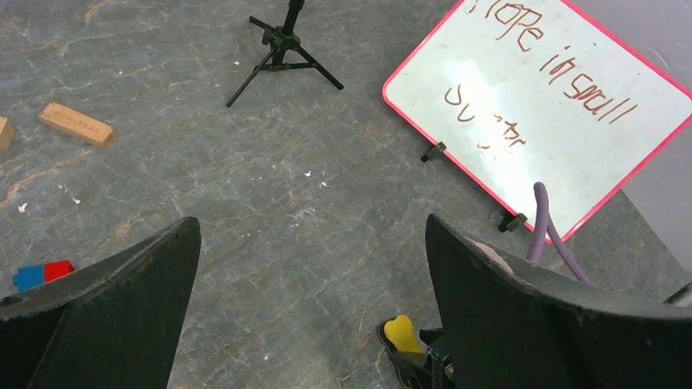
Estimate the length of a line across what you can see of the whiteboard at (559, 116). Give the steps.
Physical size ≈ 34.7 cm
Opposite edges: (446, 16), (628, 178)
Size in the image = √((628 - 446)² + (178 - 16)²) = 244 px
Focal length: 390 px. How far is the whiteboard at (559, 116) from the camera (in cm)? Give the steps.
Depth = focal length × physical size / size in the image = 390 × 34.7 / 244 = 55.5 cm
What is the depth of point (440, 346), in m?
0.325
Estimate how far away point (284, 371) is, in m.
0.392
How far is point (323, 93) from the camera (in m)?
0.599
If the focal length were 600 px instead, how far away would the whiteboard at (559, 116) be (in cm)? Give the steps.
Depth = focal length × physical size / size in the image = 600 × 34.7 / 244 = 85.3 cm
